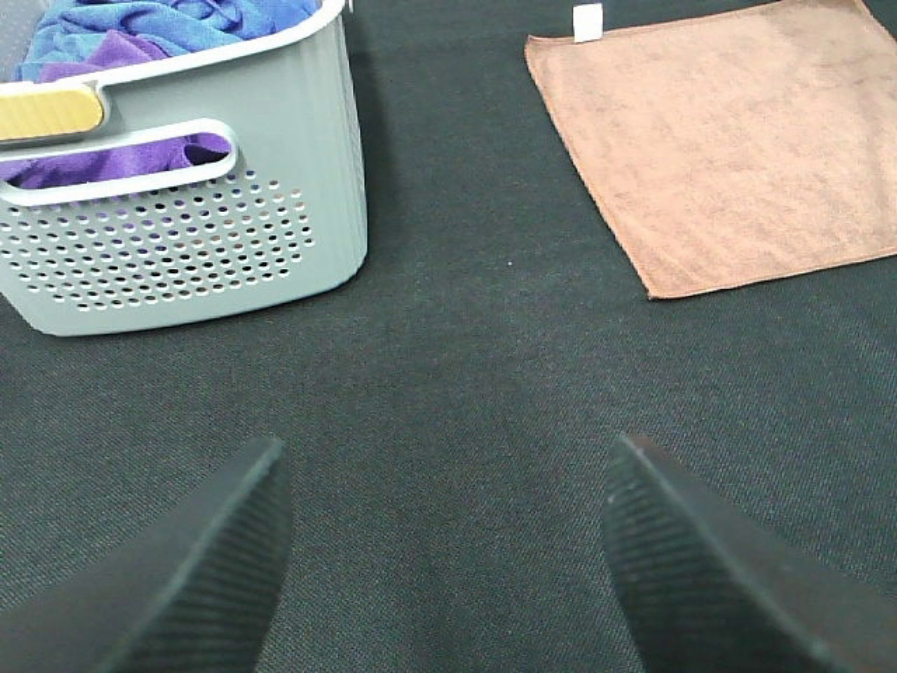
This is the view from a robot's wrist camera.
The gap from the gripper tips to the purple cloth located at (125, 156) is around 321 mm.
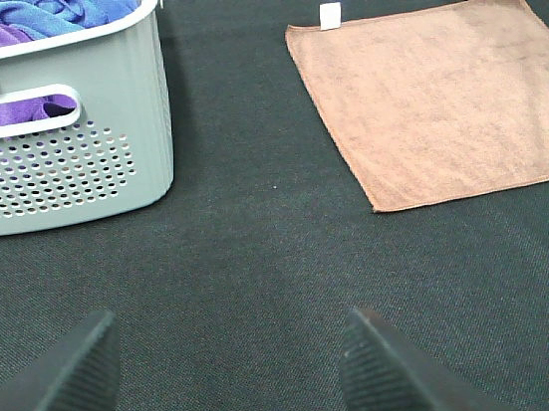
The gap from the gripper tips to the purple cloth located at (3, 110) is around 321 mm.
